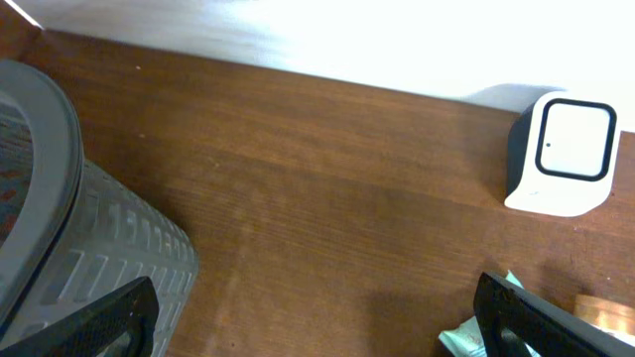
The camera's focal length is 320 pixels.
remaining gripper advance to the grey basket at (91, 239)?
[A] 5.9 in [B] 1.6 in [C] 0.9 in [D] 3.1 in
D
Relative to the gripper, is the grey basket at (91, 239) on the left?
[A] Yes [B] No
A
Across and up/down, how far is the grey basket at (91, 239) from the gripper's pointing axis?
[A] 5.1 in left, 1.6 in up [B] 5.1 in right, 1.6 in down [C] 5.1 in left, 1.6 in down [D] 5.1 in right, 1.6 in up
C
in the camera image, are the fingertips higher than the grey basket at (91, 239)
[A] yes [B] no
B
